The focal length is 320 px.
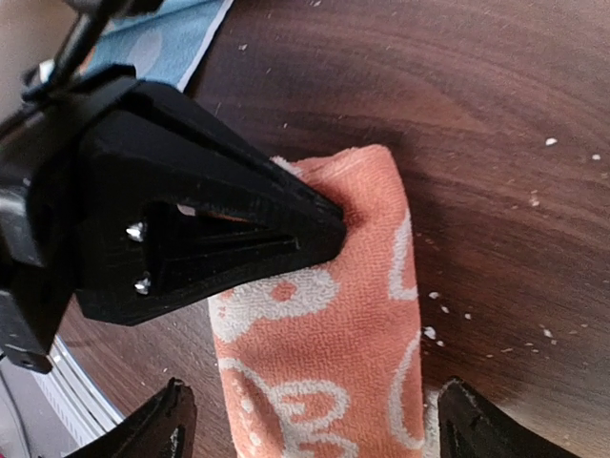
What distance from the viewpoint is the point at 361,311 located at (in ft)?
0.33

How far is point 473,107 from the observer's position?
11.3 centimetres

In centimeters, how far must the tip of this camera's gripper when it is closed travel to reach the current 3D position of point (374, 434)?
2.5

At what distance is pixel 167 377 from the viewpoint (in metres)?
0.18

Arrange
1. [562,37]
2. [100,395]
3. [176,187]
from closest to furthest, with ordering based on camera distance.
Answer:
[176,187], [562,37], [100,395]

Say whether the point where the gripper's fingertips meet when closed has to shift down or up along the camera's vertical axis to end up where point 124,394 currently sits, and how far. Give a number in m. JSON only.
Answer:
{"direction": "down", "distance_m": 0.078}

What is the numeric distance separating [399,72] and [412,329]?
104 millimetres

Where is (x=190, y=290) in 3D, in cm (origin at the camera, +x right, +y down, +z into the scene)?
(-3.8, 2.0, 9.6)

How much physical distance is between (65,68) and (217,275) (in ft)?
0.25

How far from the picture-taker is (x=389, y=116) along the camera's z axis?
12.7 centimetres

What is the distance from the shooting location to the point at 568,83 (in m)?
0.10

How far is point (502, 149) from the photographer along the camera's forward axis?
10.8 centimetres

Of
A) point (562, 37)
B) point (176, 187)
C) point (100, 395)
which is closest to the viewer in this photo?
point (176, 187)

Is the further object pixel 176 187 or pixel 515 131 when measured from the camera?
pixel 515 131

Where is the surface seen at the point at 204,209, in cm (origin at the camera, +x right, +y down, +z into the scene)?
(-2.6, -0.4, 7.8)

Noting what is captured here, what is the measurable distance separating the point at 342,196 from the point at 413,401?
75 millimetres

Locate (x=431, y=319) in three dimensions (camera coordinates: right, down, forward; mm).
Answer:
(48, 37, 119)

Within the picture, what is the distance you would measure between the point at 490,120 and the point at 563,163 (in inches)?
1.37

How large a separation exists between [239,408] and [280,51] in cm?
16.3

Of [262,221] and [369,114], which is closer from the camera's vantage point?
[262,221]

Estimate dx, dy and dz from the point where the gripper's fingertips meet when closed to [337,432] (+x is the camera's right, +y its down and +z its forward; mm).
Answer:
(8, 14, 1)

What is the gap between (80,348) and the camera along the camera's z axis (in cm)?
23.2

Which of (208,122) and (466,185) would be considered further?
(466,185)

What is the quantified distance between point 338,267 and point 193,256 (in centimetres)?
4.7

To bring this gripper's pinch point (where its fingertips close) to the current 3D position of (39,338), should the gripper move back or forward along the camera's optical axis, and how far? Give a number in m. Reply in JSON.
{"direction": "back", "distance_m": 0.035}

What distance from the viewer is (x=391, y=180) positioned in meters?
0.11

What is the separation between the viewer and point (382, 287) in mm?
101
